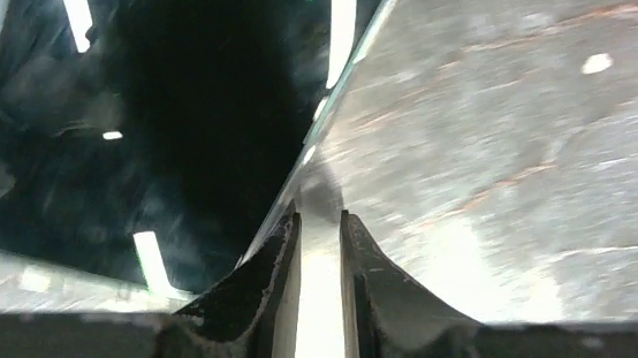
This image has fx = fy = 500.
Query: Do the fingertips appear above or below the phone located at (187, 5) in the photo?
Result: below
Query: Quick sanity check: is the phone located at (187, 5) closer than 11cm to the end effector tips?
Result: yes
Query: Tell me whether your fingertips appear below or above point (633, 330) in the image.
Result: above
